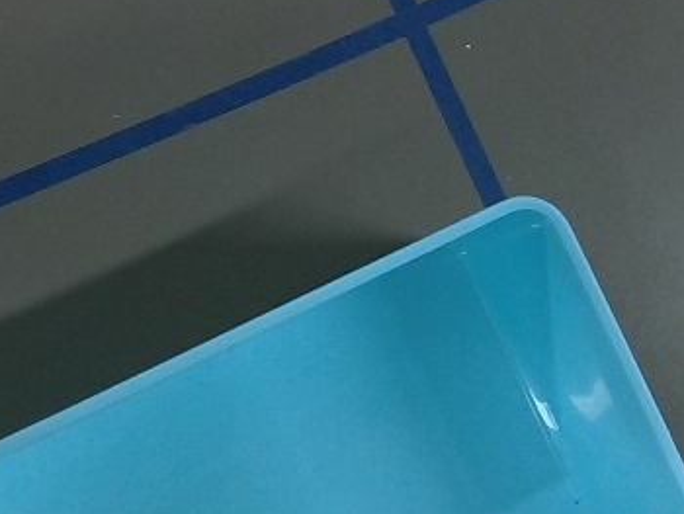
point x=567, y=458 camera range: 37.4 cm
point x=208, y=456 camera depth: 36.4 cm
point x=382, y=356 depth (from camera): 37.2 cm
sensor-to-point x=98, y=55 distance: 36.3 cm
